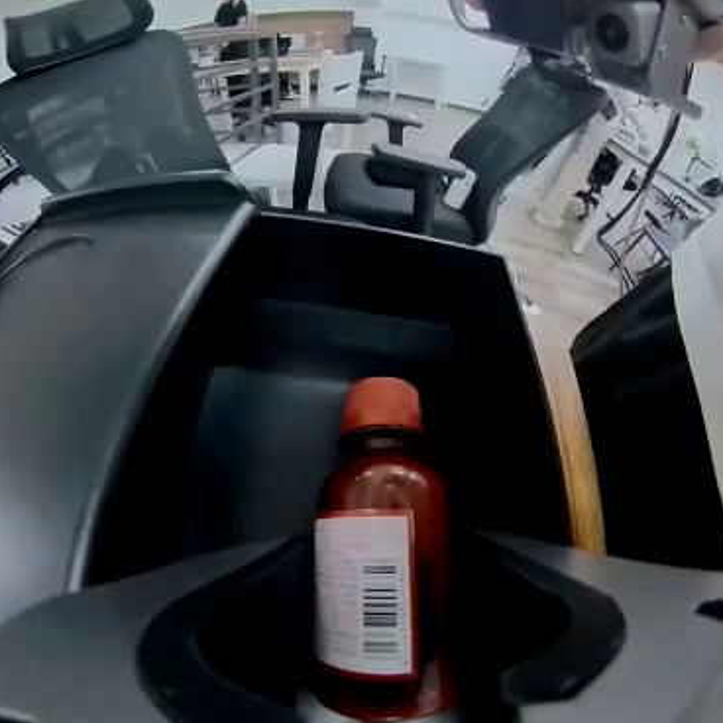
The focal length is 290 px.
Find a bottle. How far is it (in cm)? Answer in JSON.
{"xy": [382, 539], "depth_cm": 7.8}
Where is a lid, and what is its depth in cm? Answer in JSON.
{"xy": [378, 399], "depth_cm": 9.6}
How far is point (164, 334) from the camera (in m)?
0.075
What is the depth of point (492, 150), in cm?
71.3
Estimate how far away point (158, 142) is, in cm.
48.8
